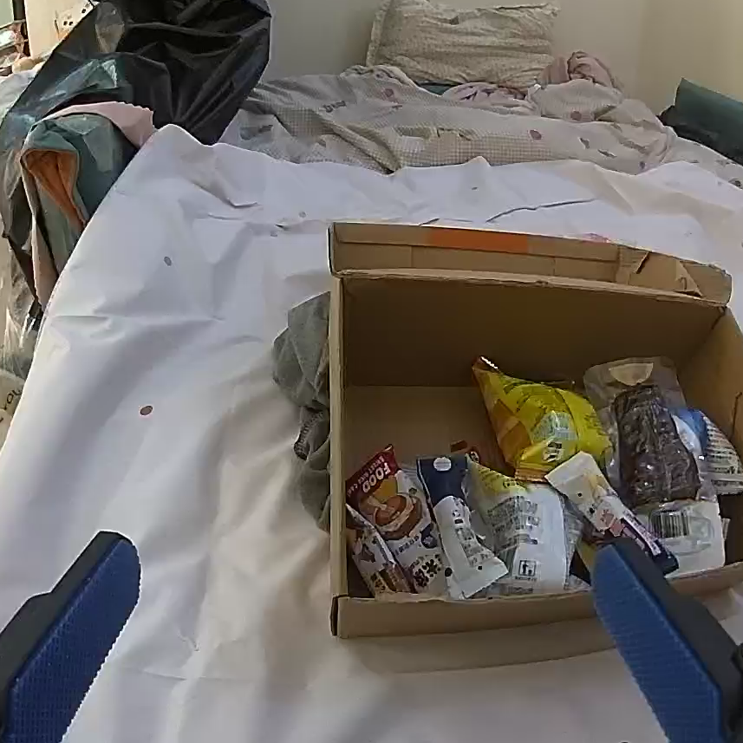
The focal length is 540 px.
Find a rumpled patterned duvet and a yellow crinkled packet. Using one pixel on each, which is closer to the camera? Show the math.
Rumpled patterned duvet: pixel (448, 121), depth ≈ 94.0 cm
Yellow crinkled packet: pixel (539, 420), depth ≈ 30.8 cm
Compare the depths: 30.8 < 94.0
Closer to the camera: yellow crinkled packet
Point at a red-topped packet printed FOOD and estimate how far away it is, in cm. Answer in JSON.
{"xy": [383, 507], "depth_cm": 29.7}
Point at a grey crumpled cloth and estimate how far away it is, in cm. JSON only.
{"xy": [305, 368], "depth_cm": 39.5}
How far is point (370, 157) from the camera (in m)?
0.894
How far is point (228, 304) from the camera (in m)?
0.504
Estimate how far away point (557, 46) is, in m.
1.427
